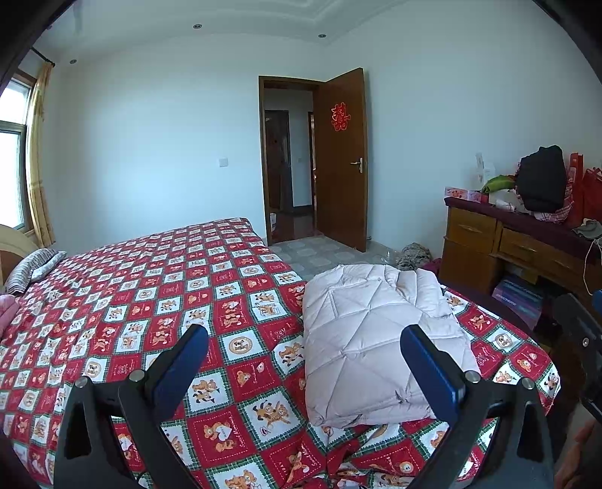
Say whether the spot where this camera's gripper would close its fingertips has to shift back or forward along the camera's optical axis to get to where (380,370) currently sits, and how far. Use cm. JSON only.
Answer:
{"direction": "forward", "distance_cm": 12.0}

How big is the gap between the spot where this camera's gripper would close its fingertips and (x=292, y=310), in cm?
44.1

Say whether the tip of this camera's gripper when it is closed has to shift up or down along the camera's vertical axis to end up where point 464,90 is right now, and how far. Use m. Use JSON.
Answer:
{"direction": "up", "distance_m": 1.227}

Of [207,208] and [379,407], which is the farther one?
[207,208]

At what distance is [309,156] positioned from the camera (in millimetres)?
4040

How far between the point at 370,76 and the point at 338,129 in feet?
2.371

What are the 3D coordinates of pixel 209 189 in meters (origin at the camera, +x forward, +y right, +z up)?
(2.189, -0.966, 0.732)

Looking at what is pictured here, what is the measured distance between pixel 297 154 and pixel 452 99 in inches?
123.71

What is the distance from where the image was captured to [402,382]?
23.0 cm

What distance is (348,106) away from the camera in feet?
6.632

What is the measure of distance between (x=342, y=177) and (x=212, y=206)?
56.45 inches

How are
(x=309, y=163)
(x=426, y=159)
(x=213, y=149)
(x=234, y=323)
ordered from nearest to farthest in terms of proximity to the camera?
1. (x=234, y=323)
2. (x=426, y=159)
3. (x=213, y=149)
4. (x=309, y=163)

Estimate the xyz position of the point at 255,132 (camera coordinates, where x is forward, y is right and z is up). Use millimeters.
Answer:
(2200, -519, 1367)

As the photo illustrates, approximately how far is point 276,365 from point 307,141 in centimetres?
424.4

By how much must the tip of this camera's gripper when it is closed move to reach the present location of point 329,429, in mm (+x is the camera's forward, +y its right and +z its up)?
(124, 35, -194)

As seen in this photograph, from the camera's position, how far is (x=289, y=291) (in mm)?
643

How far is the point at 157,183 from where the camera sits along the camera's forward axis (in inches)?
74.54

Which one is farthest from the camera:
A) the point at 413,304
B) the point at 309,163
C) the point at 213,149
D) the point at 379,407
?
the point at 309,163

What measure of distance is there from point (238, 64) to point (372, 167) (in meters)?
1.882

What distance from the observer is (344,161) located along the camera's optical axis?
7.677ft

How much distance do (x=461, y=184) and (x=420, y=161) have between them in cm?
43.0

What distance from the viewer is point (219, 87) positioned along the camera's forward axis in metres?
1.829

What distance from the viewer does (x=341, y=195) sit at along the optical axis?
2565 millimetres

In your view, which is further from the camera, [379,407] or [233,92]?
[233,92]

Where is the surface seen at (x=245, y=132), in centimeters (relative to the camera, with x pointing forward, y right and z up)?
(215.6, -61.2, 135.0)

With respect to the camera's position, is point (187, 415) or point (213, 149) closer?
point (187, 415)

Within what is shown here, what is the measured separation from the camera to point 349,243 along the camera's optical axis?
103.12 inches
